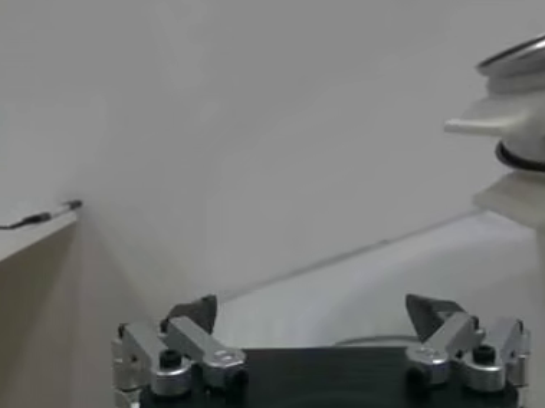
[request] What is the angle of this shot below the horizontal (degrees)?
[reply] 11
